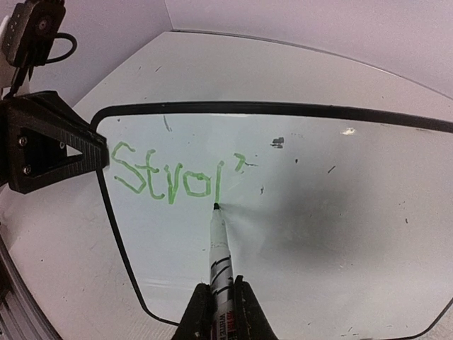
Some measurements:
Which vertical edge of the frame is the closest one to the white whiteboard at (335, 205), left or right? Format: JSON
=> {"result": "right"}
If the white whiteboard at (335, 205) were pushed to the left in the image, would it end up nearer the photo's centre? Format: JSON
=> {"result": "yes"}
